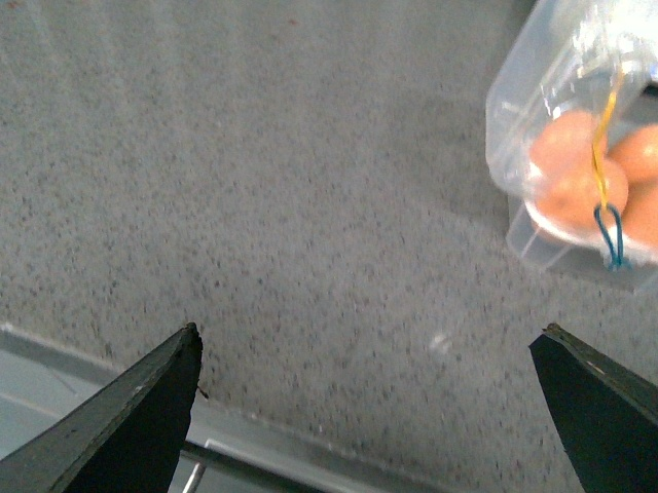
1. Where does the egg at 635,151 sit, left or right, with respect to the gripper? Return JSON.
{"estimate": "right"}
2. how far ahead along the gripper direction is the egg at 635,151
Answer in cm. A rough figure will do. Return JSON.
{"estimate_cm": 14}
